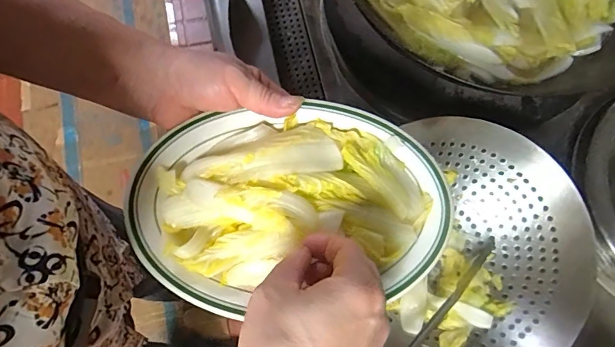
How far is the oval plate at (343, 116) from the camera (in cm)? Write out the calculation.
Edges: (126, 229), (448, 186)
Physical span ≈ 25.5 cm
Span in pixels = √((448 − 126)² + (229 − 186)²) = 325 px
Focal length ≈ 430 px
Depth = focal length × physical span / span in pixels = 430 × 25.5 / 325 = 33.7 cm
